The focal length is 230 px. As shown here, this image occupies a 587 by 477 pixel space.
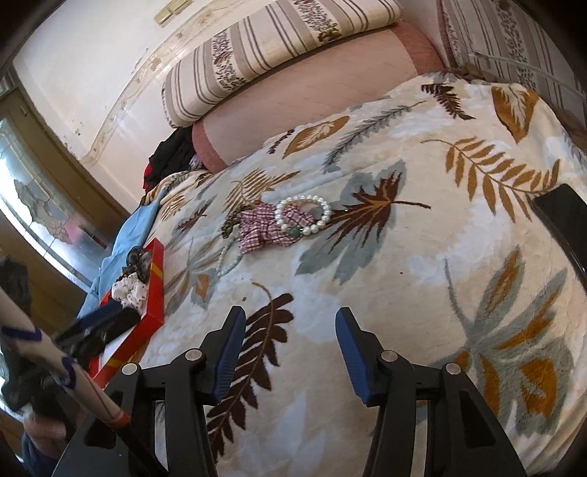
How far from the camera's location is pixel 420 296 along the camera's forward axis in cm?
13.6

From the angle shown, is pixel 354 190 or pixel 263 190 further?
pixel 263 190

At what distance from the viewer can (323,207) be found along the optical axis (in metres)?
0.256

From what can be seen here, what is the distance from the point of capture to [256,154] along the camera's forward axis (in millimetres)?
517

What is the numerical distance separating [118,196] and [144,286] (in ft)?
3.963

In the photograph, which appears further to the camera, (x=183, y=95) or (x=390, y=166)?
(x=183, y=95)

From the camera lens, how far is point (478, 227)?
5.24 inches

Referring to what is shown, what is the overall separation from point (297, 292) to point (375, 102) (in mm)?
441

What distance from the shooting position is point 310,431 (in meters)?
0.116

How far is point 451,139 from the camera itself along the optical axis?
19.8 centimetres

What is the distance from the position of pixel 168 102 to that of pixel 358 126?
1.927 feet

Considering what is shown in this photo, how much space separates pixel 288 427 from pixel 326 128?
0.476m

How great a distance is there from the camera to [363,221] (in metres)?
0.212

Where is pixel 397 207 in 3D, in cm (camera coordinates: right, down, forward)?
(10.4, -4.5, 19.7)

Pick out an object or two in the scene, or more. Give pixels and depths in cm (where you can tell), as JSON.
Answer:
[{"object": "leaf-patterned blanket", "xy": [422, 278], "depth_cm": 14.4}, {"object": "white pearl bracelet", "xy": [303, 215]}, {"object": "pink checked scrunchie", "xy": [269, 227], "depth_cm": 25.2}, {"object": "red-rimmed white tray", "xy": [156, 289], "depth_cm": 31.7}]

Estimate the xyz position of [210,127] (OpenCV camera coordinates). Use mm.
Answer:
(-239, -383, 579)

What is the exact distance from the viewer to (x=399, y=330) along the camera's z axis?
131 mm

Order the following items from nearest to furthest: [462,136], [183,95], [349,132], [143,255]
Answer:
[462,136] → [349,132] → [143,255] → [183,95]
